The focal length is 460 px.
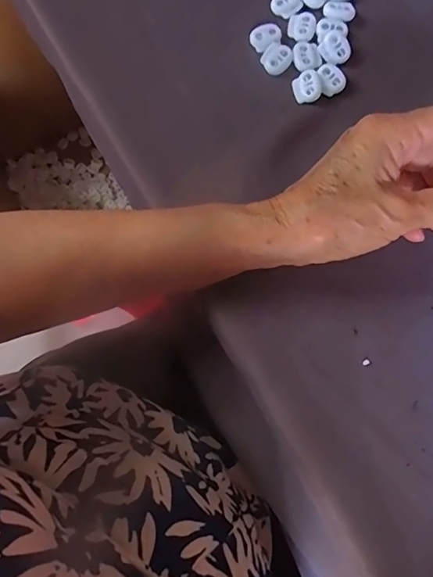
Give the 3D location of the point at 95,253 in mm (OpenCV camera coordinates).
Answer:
(-68, -20, 260)

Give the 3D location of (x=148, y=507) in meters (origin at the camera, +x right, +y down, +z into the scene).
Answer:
(-0.039, 0.128, 0.270)

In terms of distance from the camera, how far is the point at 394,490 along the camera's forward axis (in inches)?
10.97

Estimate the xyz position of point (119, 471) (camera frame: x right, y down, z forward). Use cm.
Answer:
(-5.9, 11.1, 27.9)

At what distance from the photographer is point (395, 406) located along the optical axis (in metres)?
0.284

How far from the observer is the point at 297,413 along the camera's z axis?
0.949 feet

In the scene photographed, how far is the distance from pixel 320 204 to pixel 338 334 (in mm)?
93

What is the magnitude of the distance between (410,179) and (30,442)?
0.931 feet

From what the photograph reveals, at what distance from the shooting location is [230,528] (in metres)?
0.290

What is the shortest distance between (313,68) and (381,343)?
19.4cm

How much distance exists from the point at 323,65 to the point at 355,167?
123 mm

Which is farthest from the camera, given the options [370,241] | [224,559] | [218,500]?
[218,500]

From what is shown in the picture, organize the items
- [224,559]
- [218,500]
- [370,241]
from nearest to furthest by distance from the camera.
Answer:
[370,241]
[224,559]
[218,500]

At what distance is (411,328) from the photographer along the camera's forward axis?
0.293m

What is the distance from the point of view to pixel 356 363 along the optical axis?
0.948 ft

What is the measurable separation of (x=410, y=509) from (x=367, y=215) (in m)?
0.177

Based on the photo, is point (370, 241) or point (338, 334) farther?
point (338, 334)

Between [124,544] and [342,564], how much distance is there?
13.5 cm

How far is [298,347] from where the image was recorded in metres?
0.293

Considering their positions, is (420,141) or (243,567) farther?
(243,567)

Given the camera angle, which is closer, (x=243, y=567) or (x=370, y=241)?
(x=370, y=241)

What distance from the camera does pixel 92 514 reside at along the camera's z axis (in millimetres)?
260

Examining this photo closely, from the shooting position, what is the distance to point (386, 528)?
0.277 metres
